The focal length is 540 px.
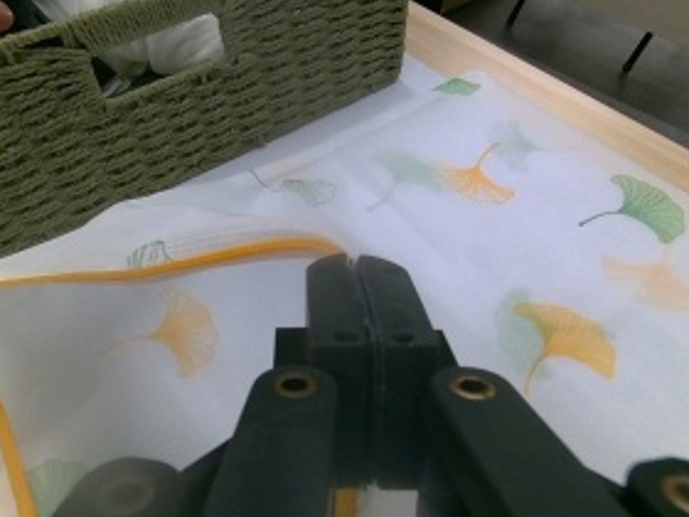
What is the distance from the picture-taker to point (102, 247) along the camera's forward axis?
31.3 centimetres

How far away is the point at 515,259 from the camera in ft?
1.045

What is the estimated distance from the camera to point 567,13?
6.280 ft

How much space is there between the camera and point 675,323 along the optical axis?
292mm

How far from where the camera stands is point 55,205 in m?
0.306

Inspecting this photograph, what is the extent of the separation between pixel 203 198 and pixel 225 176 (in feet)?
0.084

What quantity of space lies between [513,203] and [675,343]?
4.70 inches

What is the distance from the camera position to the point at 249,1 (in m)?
0.313

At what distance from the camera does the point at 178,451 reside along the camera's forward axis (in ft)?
0.782

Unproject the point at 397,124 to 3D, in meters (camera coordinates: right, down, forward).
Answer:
(0.038, -0.099, 0.400)

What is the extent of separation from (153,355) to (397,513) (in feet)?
0.462

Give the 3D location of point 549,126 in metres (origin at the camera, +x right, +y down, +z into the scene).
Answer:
(0.148, -0.095, 0.399)

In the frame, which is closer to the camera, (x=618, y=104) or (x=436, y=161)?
(x=436, y=161)

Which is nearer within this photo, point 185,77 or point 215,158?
point 185,77

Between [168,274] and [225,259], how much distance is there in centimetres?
3.4

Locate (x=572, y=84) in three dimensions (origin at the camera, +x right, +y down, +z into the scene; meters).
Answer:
(0.675, -0.517, 1.649)

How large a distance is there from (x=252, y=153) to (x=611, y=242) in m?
0.238

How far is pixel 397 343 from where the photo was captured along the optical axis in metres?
0.081

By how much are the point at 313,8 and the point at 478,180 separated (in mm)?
155

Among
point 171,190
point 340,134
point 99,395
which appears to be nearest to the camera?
point 99,395

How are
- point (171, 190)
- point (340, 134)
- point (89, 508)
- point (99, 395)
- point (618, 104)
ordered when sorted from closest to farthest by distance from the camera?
point (89, 508) < point (99, 395) < point (171, 190) < point (340, 134) < point (618, 104)

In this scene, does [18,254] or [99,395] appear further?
[18,254]

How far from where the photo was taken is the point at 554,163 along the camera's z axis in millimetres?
373
